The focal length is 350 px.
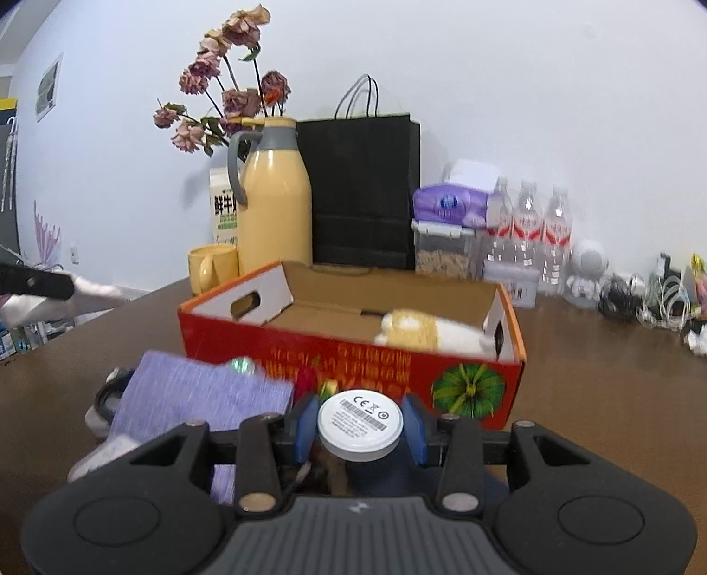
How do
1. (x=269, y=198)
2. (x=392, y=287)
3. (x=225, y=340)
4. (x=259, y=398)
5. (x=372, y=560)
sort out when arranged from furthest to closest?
(x=269, y=198) > (x=392, y=287) > (x=225, y=340) > (x=259, y=398) > (x=372, y=560)

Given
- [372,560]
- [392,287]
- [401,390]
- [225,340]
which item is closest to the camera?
[372,560]

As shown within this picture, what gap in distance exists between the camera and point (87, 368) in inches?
12.94

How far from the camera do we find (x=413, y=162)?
60.4 cm

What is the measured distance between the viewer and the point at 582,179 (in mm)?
569

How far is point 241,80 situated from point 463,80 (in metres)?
0.558

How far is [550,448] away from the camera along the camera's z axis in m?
0.072

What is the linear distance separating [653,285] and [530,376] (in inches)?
18.24

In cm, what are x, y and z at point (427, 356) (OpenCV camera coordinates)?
(5.5, 5.1, 24.8)

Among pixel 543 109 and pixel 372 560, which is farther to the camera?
pixel 543 109

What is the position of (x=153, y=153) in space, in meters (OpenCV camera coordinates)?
(-0.656, -0.454, 0.940)

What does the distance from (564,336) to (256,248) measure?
20.33 inches

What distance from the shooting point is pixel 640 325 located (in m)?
0.482

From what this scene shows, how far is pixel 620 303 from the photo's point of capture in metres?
0.533

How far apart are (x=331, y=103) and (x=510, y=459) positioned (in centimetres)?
79.4

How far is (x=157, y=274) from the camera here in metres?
1.064

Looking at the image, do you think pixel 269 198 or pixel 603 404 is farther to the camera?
pixel 269 198

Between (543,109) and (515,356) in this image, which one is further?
(543,109)

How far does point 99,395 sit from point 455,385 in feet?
0.997

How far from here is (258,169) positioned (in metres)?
0.543

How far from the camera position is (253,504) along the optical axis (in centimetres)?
5.3

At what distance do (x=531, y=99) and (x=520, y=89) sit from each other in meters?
0.029

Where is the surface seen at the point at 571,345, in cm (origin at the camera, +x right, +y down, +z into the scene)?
(30.7, 7.6, 41.2)
